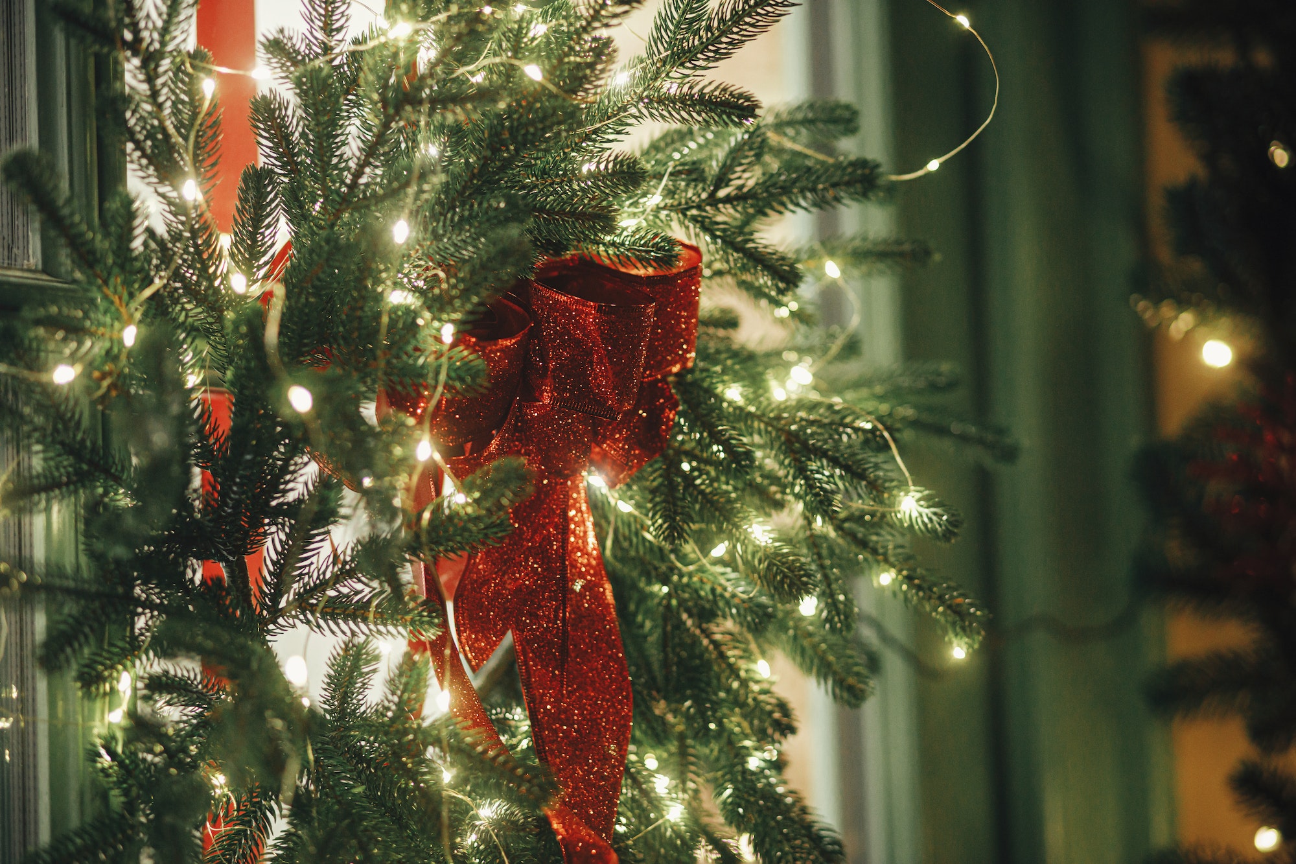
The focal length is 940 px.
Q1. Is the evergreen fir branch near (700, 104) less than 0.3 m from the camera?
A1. no

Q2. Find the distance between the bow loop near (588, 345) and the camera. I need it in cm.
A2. 47.3 cm

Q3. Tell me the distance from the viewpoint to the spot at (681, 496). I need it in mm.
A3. 530 mm

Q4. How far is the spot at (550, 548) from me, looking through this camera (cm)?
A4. 49.0 cm

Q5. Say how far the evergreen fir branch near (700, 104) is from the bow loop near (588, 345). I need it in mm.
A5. 135 mm

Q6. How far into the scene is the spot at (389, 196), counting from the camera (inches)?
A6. 16.6 in

